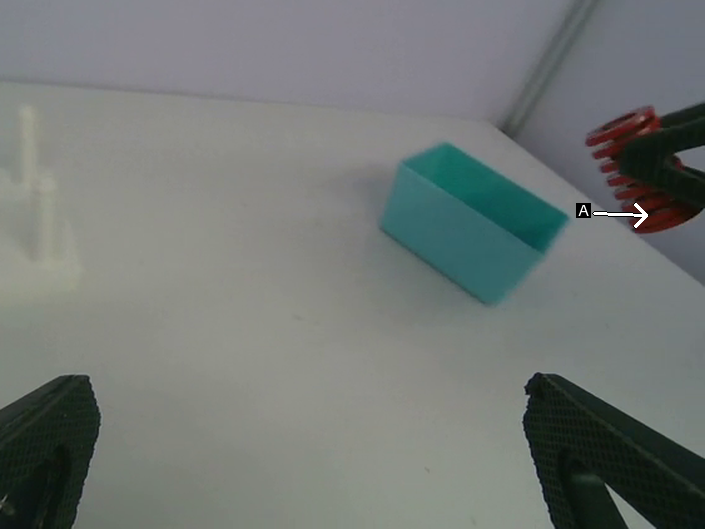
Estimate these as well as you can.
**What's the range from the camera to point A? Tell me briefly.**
About 22.7 centimeters.

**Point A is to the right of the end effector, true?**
yes

